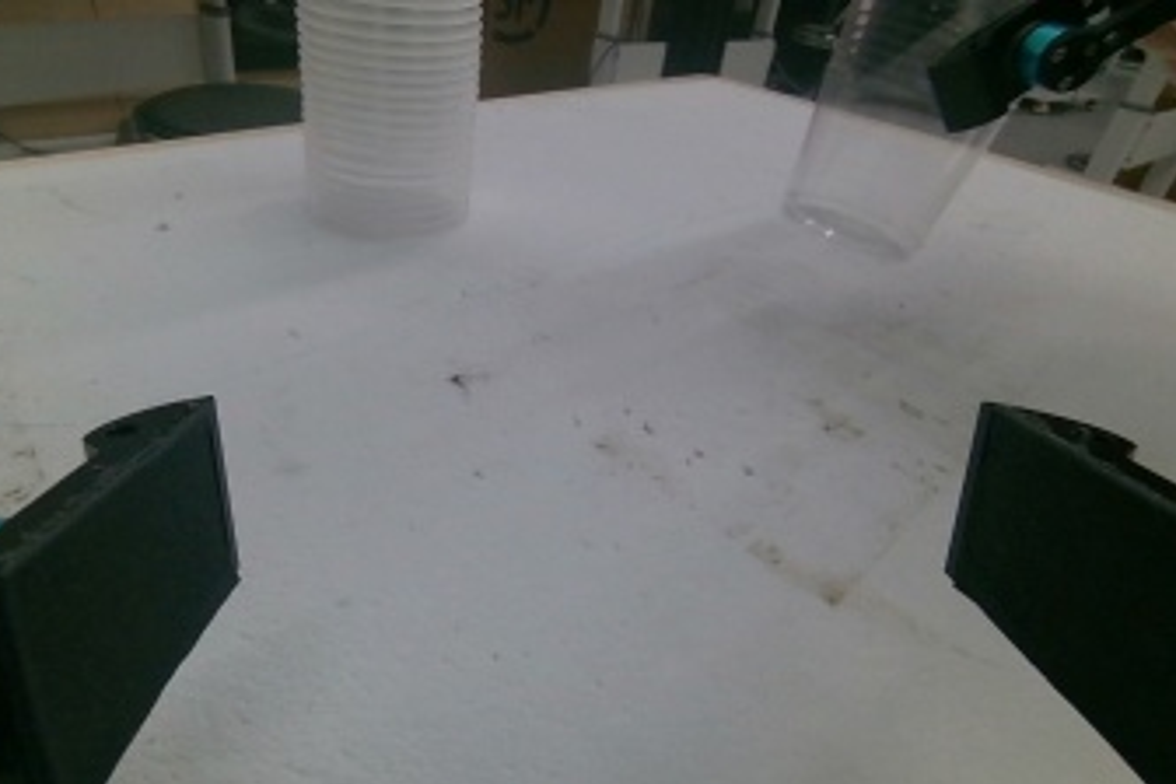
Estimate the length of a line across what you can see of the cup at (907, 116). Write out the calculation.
Real span ≈ 5.7 cm
Opposite edges: (821, 87), (987, 143)
Span in the image = √((987 - 821)² + (143 - 87)²) = 175 px
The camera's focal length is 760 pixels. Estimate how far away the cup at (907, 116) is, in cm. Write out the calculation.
Depth = focal length · real span / span in the image = 760 · 5.7 / 175 = 24.8 cm
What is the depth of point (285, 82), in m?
2.489
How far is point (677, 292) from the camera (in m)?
0.301
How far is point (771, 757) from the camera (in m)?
0.142
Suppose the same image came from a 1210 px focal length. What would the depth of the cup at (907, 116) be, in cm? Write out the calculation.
Depth = focal length · real span / span in the image = 1210 · 5.7 / 175 = 39.4 cm
